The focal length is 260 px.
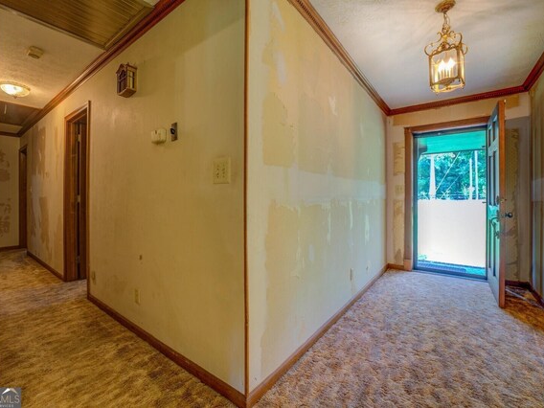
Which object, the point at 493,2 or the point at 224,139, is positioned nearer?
the point at 224,139

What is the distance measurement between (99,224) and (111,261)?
427 mm

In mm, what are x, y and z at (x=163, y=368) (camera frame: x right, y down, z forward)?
(-722, 1087, 1738)

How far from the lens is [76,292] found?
307 cm

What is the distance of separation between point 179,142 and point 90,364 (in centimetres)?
162

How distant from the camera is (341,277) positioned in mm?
2541

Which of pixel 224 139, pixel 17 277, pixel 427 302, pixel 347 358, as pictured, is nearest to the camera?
pixel 224 139

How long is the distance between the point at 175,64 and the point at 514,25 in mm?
2724

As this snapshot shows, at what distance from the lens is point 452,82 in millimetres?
1903

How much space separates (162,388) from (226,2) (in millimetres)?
2250

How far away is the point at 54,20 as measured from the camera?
202 cm

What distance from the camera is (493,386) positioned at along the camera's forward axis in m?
1.61

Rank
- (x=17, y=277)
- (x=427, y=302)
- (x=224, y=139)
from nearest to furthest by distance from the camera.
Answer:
(x=224, y=139) < (x=427, y=302) < (x=17, y=277)

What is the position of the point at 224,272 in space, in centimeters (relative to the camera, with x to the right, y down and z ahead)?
(-27, 39, 149)

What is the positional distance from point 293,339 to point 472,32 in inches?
114

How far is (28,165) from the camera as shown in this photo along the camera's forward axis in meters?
4.79

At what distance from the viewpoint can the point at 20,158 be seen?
5.62 meters

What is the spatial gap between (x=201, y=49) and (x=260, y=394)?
2.05 metres

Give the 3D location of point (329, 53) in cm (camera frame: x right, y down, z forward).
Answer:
(51, -133, 235)

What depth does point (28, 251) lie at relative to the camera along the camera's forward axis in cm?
491

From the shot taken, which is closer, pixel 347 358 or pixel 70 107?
pixel 347 358

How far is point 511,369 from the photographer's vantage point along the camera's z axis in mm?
1773

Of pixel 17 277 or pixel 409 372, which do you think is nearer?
pixel 409 372
